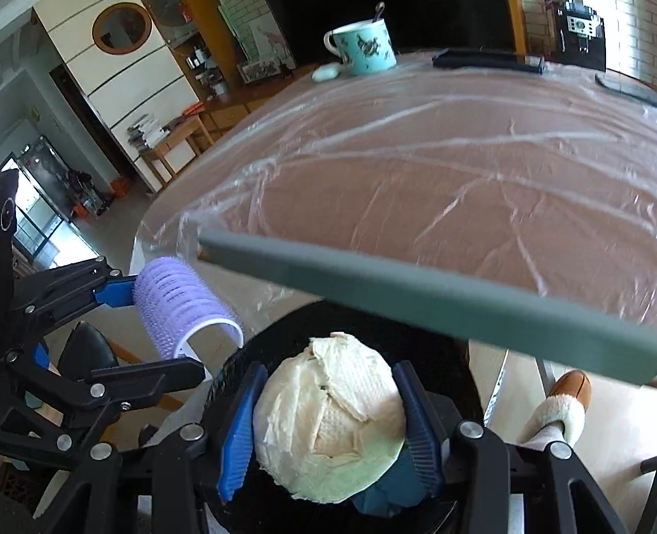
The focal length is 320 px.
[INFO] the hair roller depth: 5 inches
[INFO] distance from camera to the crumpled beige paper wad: 3 inches
